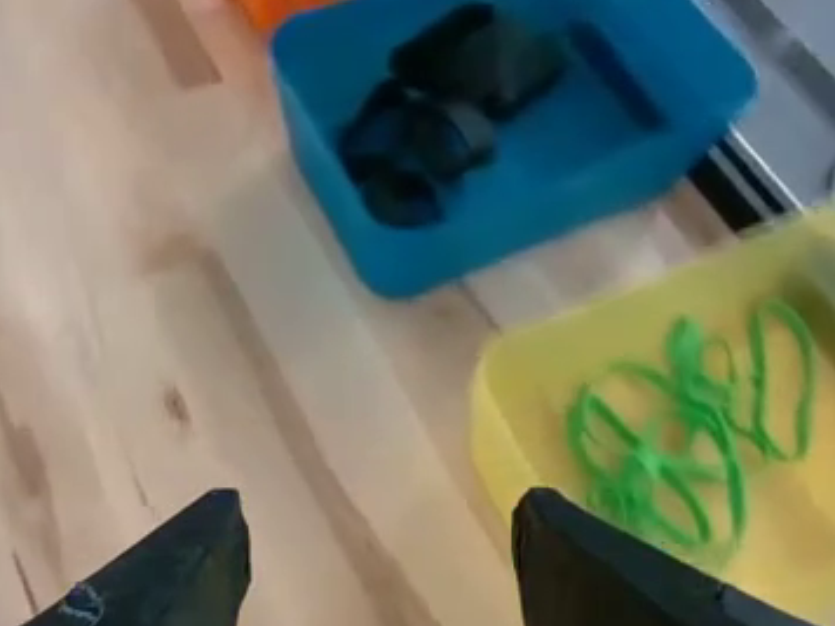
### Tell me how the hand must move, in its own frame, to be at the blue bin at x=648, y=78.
0.149 m to the right, then 0.071 m up, then 0.305 m forward

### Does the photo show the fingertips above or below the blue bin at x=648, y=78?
below

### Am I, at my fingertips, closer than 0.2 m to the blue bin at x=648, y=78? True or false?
false

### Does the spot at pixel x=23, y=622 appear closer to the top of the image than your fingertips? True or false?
false

